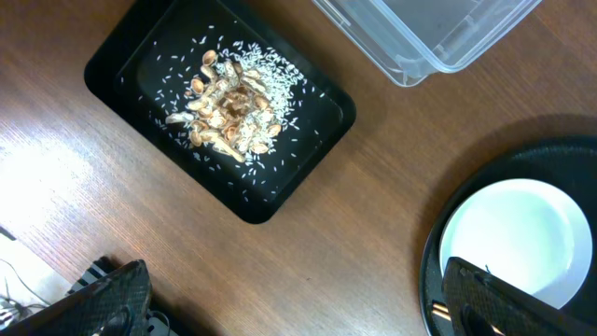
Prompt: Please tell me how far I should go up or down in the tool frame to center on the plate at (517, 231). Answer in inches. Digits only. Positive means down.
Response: 6.7

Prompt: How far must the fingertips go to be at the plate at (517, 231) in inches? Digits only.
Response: 16.0

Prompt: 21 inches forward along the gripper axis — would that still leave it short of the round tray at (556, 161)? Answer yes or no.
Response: No

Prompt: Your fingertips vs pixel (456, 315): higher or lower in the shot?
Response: Higher

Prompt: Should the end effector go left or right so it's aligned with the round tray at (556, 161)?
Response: right

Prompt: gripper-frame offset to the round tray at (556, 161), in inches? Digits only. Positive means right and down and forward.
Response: (12.7, 3.4, 10.7)

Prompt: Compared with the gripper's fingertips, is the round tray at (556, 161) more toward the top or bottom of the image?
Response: Top

